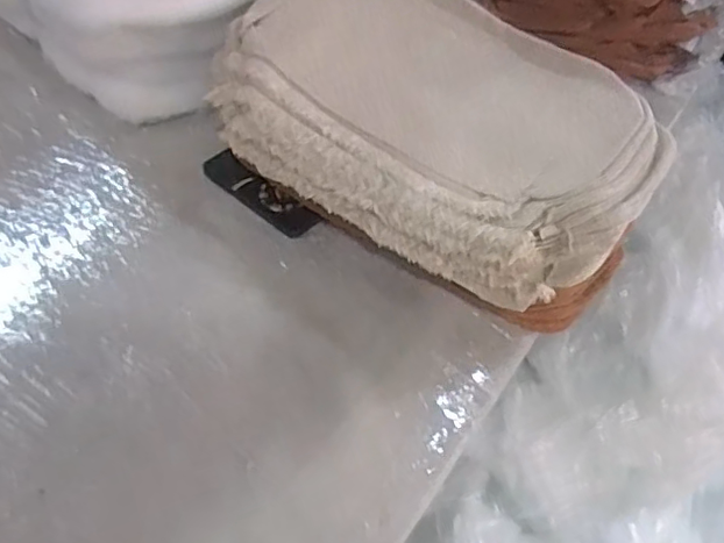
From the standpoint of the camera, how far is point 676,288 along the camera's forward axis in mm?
734

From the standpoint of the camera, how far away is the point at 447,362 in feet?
2.28

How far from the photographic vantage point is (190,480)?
23.83 inches

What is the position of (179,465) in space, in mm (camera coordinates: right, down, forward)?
(-162, 174, 615)

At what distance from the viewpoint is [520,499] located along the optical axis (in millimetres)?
758

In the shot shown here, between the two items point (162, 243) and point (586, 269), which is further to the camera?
point (162, 243)

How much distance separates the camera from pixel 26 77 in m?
0.96

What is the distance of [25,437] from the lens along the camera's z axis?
63.3 cm

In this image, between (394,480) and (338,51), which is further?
(338,51)

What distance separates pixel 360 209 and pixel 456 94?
0.601ft

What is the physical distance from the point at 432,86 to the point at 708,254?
377mm

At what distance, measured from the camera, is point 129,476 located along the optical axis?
607 mm

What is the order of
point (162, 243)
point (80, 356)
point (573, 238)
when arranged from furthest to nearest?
1. point (162, 243)
2. point (80, 356)
3. point (573, 238)

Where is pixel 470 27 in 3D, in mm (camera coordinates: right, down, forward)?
(133, -299, 788)

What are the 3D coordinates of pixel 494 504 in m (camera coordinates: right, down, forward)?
(0.154, 0.270, 0.765)

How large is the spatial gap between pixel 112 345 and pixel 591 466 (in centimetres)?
53.7

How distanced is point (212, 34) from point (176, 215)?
22.9 centimetres

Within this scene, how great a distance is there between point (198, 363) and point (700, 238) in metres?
0.59

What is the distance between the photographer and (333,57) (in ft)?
2.43

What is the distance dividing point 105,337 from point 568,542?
1.841 feet

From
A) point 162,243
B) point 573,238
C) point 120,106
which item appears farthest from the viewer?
point 120,106

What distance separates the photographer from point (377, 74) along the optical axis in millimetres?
736
